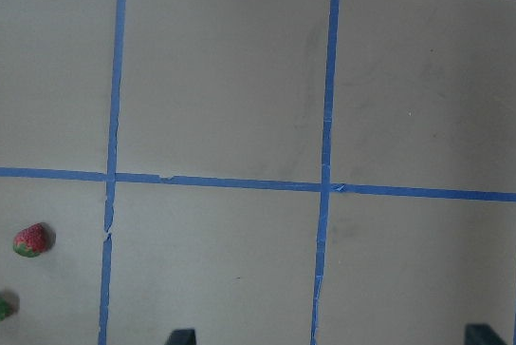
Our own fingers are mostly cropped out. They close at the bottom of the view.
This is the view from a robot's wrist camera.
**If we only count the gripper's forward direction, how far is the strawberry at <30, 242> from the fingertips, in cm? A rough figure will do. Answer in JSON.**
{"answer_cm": 31}

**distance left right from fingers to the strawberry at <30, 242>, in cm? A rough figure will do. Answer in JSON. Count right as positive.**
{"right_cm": -30}

